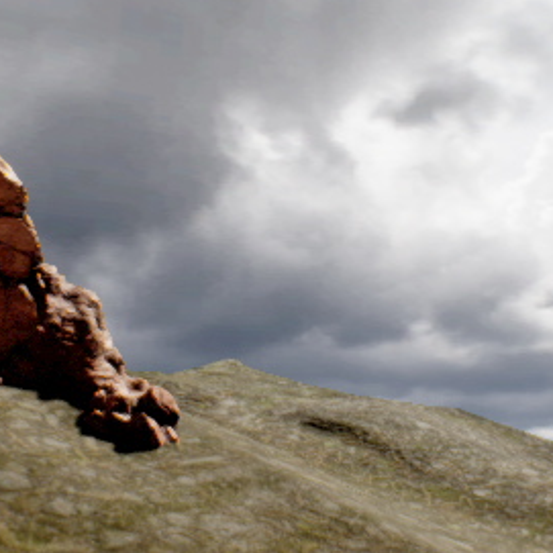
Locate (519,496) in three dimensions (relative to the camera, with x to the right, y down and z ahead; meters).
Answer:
(13.01, 11.60, 34.84)

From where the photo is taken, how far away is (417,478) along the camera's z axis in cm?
3729

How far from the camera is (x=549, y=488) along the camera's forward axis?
36888 millimetres

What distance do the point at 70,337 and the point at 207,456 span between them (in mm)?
7610

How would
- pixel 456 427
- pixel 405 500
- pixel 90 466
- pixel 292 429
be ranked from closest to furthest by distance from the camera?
pixel 90 466 < pixel 405 500 < pixel 292 429 < pixel 456 427

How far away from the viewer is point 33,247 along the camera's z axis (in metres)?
24.9

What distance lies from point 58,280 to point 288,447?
19.4 metres

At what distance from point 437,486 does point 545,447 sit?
84.3ft

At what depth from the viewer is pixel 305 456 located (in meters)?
40.0

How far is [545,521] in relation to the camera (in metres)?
32.2

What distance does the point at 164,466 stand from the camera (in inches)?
823

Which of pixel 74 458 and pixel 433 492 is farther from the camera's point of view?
pixel 433 492

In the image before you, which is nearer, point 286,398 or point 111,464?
point 111,464

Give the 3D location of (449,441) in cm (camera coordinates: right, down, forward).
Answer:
(1194, 1109, 4457)

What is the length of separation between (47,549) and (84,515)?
161 cm

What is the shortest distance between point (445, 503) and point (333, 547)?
728 inches

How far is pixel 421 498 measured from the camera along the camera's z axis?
34.9 metres

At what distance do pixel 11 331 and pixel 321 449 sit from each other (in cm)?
2240

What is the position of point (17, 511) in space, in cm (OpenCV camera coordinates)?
(-591, 538, 1636)

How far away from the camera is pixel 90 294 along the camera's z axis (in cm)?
2837

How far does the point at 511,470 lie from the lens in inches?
1593

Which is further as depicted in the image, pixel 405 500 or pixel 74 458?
pixel 405 500

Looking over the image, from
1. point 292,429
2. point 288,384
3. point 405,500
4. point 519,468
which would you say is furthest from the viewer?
point 288,384
